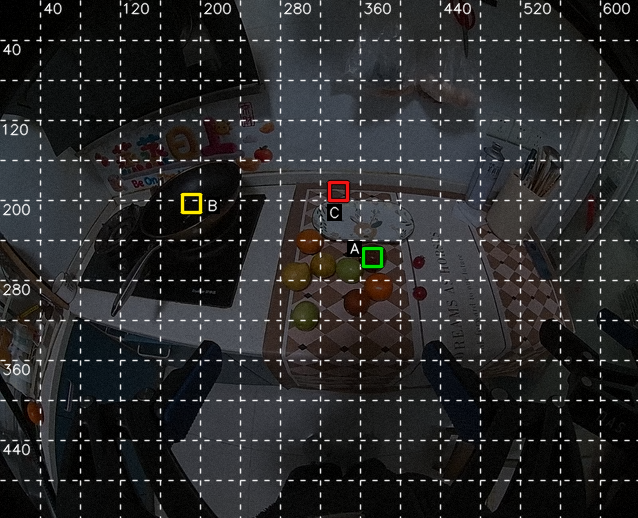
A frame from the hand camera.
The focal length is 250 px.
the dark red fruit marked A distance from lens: 54.6 centimeters.
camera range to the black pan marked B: 65.6 centimeters.
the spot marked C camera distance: 75.8 centimeters.
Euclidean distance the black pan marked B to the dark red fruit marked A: 55.0 centimeters.
